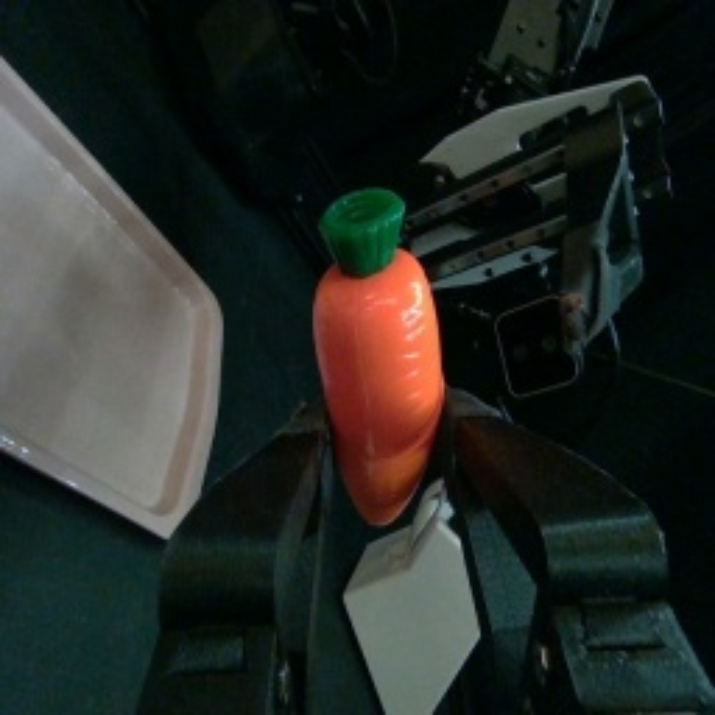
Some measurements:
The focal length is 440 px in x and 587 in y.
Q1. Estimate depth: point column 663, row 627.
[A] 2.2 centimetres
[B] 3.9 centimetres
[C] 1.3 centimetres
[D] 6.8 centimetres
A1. D

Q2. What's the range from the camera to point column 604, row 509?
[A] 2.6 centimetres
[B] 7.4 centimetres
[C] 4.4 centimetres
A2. B

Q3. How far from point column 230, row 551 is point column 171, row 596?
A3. 1.0 centimetres.

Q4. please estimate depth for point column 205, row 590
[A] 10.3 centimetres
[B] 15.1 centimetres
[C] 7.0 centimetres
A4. C

